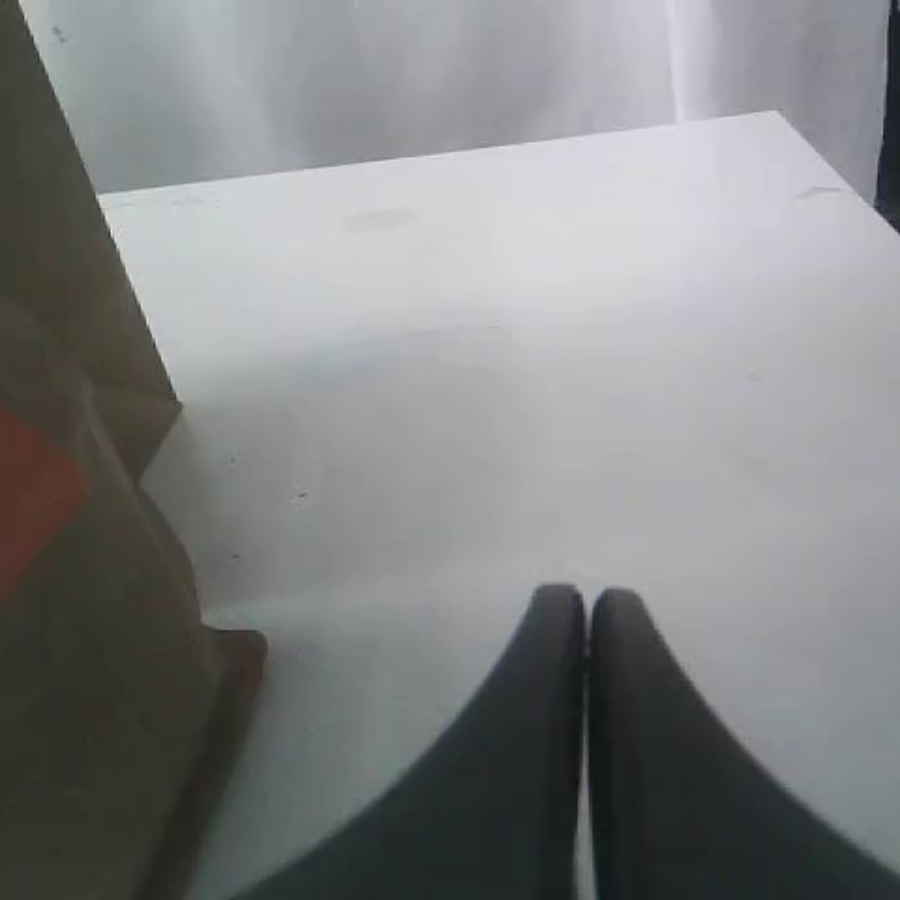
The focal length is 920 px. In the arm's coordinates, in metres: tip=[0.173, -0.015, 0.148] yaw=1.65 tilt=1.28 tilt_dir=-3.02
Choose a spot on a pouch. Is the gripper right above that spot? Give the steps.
Pouch: at (74, 657)
Where the gripper would land: below the image
Gap right in the image ≈ -0.136 m
Gap up in the image ≈ 0.071 m
Image right, in the arm's axes = (cos(yaw), sin(yaw)) = (cos(1.65), sin(1.65)) = (-0.079, 0.997)
Image up, in the arm's axes = (-sin(yaw), cos(yaw)) = (-0.997, -0.079)
Move = gap right * image right + gap up * image up = -0.136 * (-0.079, 0.997) + 0.071 * (-0.997, -0.079) = (-0.060, -0.141) m
Goal = tip + move = (0.173, -0.015) + (-0.060, -0.141) = (0.113, -0.156) m
Length of the move = sqrt((-0.060)^2 + (-0.141)^2) = 0.153 m
Lined up (within 0.02 m)? 0.153 >= 0.02, so no
